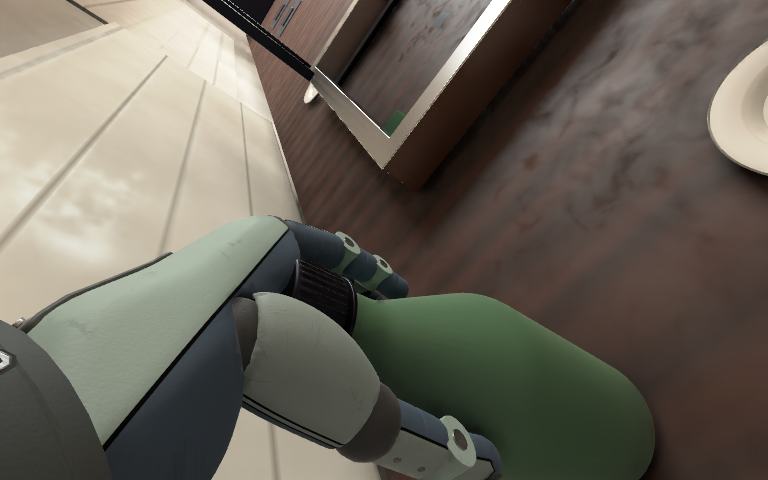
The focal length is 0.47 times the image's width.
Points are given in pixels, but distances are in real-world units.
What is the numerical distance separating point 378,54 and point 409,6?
0.100 metres

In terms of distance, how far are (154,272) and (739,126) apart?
295 mm

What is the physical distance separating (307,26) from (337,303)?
1.450 metres

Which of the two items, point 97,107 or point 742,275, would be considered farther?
point 97,107

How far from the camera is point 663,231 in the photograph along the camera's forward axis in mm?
231

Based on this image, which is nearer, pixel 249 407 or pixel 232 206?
pixel 249 407

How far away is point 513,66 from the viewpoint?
37.4 cm

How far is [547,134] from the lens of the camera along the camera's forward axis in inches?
12.93

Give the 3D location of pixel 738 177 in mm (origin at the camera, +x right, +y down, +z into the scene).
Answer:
(205, -36, 214)

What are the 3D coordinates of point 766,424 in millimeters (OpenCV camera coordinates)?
(175, 84, 169)

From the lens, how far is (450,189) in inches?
15.55

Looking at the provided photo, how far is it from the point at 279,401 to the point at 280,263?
0.121ft

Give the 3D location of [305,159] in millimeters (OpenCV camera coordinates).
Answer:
(-163, -167, 769)

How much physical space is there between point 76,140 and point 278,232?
0.444 m

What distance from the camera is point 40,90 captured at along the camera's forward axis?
1.453ft

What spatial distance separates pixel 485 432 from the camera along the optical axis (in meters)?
0.123

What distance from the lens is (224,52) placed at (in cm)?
224.4

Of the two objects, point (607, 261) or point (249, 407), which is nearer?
point (249, 407)

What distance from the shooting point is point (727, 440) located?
17.6 cm

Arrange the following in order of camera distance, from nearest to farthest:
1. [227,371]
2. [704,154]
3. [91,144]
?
1. [227,371]
2. [704,154]
3. [91,144]

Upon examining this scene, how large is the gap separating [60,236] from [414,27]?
0.581 metres

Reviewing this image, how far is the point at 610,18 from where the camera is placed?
328mm

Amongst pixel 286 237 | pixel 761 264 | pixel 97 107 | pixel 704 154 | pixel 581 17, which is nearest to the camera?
pixel 286 237
